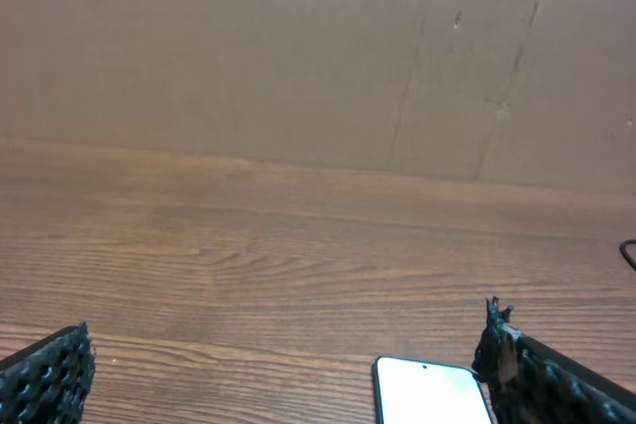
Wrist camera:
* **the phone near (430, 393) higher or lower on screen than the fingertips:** Lower.
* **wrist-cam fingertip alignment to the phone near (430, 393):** Right by 112 millimeters, then down by 166 millimeters.
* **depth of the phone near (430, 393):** 275 millimeters.
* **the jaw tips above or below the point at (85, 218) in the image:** Below.
